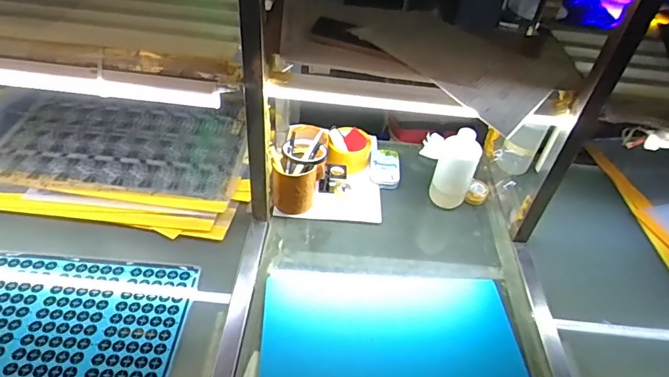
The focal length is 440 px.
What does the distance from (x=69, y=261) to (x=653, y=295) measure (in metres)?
1.29

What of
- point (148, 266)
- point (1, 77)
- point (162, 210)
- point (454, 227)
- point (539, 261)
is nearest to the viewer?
point (1, 77)

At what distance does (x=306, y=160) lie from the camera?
0.85 metres

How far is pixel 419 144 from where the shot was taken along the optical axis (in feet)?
3.60

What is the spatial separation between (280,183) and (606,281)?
2.981ft

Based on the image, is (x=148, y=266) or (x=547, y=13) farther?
(x=547, y=13)

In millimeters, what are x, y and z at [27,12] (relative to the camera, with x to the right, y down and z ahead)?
(-483, -277, 703)

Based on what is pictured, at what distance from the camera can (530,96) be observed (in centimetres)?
67.9

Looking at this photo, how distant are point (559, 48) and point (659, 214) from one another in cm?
43.3

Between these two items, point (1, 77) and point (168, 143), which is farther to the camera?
point (168, 143)

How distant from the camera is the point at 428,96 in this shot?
672 millimetres

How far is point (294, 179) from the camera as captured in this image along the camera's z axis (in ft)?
2.73

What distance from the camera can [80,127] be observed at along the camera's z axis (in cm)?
101.0

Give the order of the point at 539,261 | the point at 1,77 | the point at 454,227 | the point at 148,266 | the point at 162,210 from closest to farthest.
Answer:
the point at 1,77, the point at 148,266, the point at 162,210, the point at 454,227, the point at 539,261

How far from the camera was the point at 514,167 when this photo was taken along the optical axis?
41.08 inches

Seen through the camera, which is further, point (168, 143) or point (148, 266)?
point (168, 143)

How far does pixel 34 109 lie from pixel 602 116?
1182 millimetres

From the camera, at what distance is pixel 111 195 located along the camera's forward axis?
85.5cm

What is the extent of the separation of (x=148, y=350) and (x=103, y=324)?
0.288 ft

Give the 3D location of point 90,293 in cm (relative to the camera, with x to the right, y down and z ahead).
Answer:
(-38.8, 16.7, 70.9)

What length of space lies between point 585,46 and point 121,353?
908 millimetres

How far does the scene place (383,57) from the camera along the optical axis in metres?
0.69

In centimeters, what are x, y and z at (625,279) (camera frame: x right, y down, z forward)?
(72.8, 22.8, 110.4)
